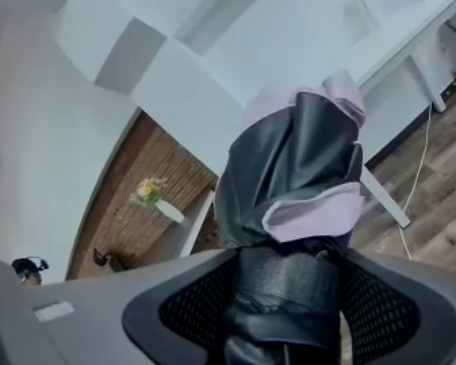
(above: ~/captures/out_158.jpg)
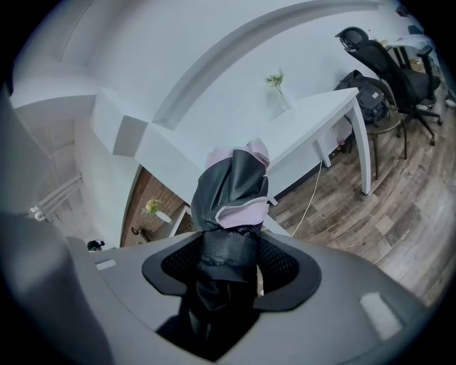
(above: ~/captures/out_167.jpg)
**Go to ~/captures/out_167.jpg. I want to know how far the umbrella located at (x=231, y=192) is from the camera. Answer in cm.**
10.2

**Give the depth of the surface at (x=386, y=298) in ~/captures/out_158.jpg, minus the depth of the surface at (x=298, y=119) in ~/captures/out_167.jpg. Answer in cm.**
-39.2

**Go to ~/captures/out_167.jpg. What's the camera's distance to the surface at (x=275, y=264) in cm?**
7.4

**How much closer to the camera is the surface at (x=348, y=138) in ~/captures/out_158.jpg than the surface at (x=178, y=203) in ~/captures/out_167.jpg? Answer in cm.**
128.2

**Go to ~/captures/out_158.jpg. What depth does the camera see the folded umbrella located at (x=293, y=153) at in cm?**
9.8

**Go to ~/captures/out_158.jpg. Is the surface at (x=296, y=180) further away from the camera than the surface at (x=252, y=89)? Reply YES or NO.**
NO.

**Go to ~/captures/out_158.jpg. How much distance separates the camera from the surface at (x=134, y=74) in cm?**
104.7

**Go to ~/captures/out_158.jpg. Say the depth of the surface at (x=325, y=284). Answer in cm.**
9.0

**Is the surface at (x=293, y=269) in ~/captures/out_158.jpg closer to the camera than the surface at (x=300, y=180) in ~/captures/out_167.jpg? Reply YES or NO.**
YES.

